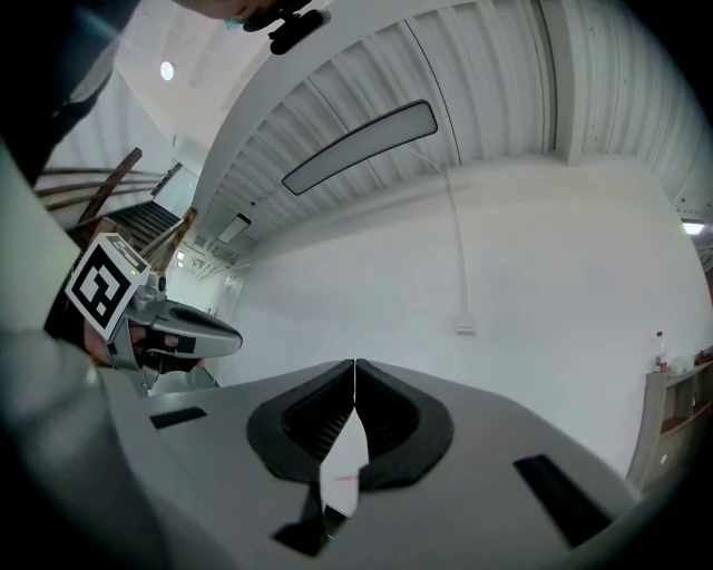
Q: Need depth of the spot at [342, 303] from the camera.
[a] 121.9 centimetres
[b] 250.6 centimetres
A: a
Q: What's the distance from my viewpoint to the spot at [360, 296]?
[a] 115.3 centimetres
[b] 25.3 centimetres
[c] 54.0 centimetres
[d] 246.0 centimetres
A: a
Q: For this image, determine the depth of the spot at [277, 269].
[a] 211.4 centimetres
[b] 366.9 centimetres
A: a
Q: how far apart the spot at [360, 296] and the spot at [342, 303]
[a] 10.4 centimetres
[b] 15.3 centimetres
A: b
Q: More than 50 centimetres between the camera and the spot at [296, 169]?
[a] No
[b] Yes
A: b
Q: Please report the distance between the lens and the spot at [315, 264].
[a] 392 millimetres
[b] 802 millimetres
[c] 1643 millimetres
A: c
